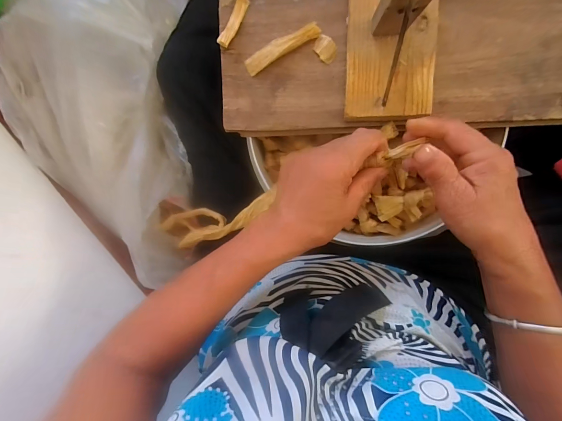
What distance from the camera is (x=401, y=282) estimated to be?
0.310 meters

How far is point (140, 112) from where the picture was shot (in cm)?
37.4

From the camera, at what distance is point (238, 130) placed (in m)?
0.353

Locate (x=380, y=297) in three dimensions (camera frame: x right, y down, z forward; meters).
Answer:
(0.096, 0.084, 0.283)

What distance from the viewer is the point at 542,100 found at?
0.312 metres

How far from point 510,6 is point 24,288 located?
63.8cm

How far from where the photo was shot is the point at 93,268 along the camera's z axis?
0.458 metres

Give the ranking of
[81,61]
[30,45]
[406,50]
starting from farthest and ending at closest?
[30,45]
[81,61]
[406,50]

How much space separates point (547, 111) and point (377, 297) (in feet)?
0.881

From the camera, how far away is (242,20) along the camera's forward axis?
338 millimetres

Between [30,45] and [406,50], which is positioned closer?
[406,50]

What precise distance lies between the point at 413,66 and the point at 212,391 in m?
0.343

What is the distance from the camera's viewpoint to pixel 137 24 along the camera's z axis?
0.373 meters

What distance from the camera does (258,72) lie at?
340mm

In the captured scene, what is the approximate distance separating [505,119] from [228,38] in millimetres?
317

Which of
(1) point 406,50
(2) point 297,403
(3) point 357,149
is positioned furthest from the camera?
(1) point 406,50

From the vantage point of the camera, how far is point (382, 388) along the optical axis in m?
0.196

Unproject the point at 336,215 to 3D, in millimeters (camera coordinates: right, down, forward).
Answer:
(46, 4, 245)

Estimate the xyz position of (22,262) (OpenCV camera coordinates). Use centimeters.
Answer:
(-33.8, 6.8, 38.7)

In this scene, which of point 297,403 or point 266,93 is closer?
point 297,403

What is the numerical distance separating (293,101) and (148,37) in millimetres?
217

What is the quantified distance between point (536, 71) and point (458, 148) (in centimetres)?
16.5
